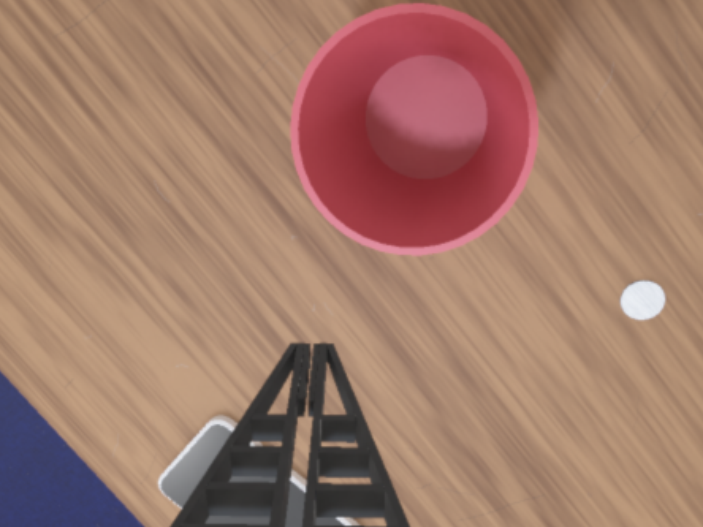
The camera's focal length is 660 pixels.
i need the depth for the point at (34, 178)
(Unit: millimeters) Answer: Estimated at 368 millimeters.
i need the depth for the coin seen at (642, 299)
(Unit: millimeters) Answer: Estimated at 326 millimeters.
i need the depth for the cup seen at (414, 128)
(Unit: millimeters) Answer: Estimated at 319 millimeters.
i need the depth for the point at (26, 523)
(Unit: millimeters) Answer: Estimated at 1493 millimeters.
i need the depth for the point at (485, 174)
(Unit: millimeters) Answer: Estimated at 284 millimeters.
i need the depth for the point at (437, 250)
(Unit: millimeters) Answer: Estimated at 255 millimeters.
